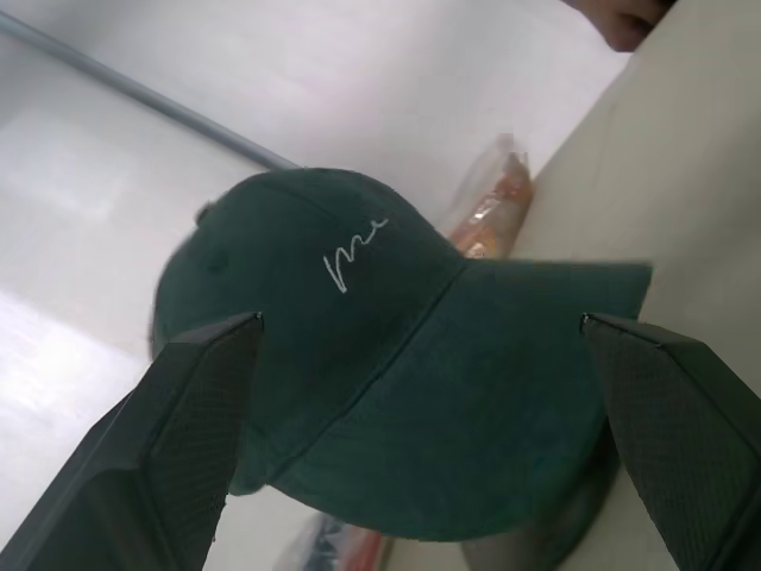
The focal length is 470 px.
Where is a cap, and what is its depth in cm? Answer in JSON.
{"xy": [426, 403], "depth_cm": 17.1}
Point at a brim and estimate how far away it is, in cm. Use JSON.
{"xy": [410, 476], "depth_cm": 16.9}
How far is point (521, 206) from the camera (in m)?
0.549
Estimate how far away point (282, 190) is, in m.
0.212
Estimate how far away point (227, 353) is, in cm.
8.3
